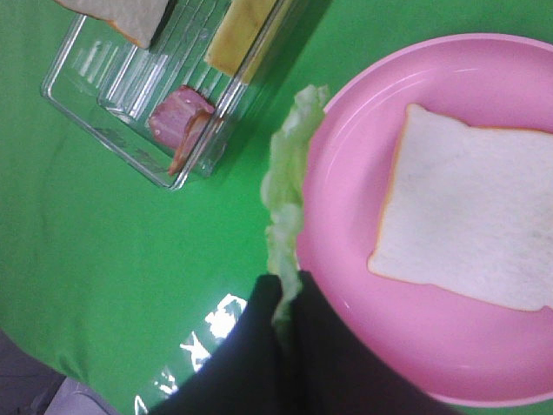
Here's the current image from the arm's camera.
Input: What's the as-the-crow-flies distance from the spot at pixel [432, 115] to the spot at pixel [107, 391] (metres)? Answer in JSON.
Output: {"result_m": 0.331}
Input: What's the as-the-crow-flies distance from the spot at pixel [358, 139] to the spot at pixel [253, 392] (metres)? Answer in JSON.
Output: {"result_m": 0.235}
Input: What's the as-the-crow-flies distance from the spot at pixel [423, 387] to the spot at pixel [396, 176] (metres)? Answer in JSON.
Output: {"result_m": 0.126}
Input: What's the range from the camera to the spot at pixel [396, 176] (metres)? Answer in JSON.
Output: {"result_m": 0.263}
